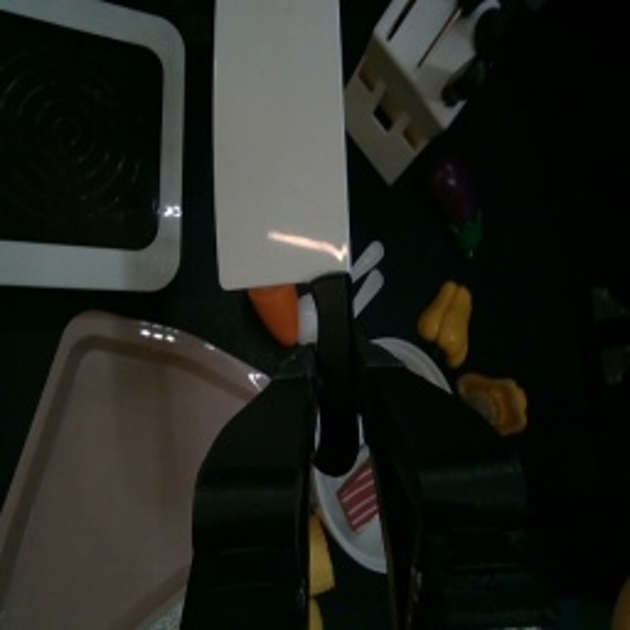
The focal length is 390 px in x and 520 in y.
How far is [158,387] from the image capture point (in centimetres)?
26.2

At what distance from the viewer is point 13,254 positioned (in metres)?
0.226

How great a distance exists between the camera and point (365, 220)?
34.9cm

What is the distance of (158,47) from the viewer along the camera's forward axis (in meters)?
0.279

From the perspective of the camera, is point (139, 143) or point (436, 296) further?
point (436, 296)

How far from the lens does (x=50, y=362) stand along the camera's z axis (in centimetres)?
24.4

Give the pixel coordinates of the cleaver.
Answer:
(276,136)

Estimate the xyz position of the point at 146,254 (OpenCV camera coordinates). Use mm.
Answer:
(-112, -29, 253)

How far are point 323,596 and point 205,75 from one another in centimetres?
31.3

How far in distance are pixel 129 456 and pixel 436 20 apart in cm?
31.1

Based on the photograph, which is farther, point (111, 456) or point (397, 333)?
point (397, 333)

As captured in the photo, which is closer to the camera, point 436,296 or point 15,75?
point 15,75

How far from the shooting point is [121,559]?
0.236m

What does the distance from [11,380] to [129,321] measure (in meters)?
0.073

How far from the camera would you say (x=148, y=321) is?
0.266 m

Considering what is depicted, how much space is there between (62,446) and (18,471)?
0.078 feet

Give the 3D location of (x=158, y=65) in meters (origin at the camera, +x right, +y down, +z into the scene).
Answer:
(-0.115, -0.135, 0.278)

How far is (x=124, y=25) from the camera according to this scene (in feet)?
0.892
